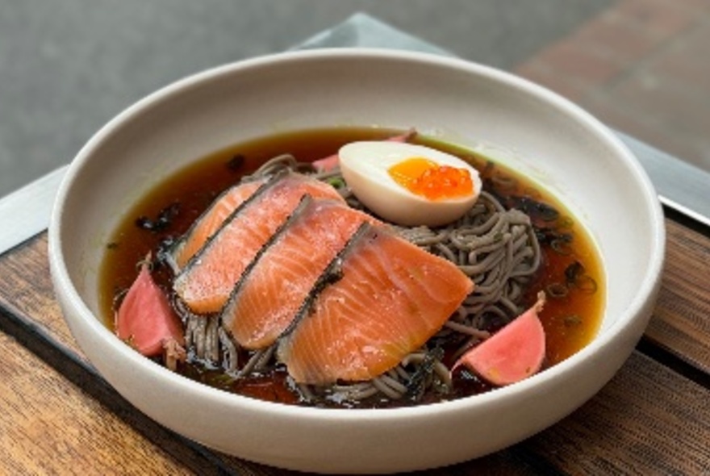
the halved boiled egg measured length - 5.3 centimeters
the seared salmon slice @ (x=372, y=309) measured width - 4.0 centimeters
the seared salmon slice @ (x=372, y=309) → the halved boiled egg @ (x=409, y=181) length - 7.2 centimeters
measured depth of the halved boiled egg - 59.9 centimeters
